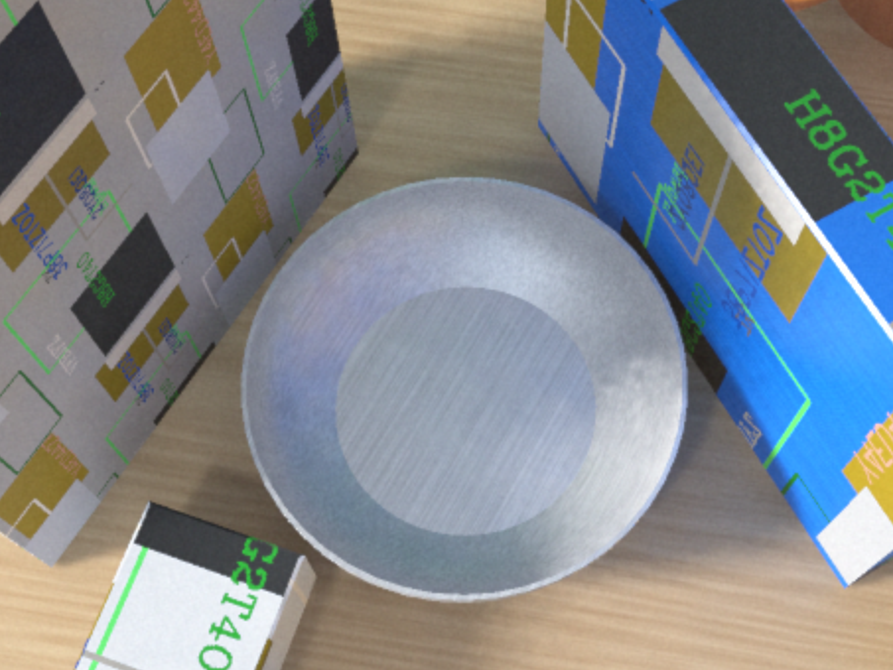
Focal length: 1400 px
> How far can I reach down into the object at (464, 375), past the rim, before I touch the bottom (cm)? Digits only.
2.4
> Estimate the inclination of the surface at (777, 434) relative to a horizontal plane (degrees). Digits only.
90
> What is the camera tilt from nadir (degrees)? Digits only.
21
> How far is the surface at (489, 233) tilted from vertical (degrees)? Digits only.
47
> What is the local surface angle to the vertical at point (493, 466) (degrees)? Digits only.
90
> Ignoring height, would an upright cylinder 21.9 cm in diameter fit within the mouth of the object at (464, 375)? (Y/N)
N
